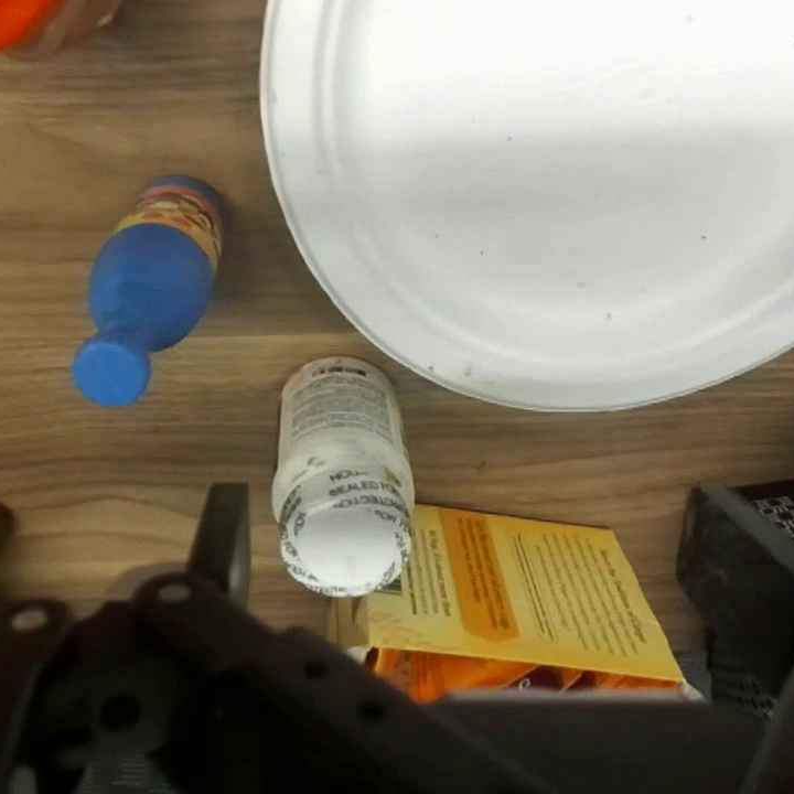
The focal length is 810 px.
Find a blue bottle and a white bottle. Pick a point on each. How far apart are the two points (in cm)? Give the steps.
Blue bottle: pixel (152, 281), depth ≈ 20.2 cm
White bottle: pixel (341, 484), depth ≈ 23.6 cm
Gap across the image ≈ 7.3 cm
Depth gap = 23.6 − 20.2 = 3.4 cm
Total distance = √(gap across the image² + depth gap²) = √(7.3² + 3.4²) = 8.1 cm
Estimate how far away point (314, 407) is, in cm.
27.0
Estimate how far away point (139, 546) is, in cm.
34.8
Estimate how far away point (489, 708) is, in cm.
9.6
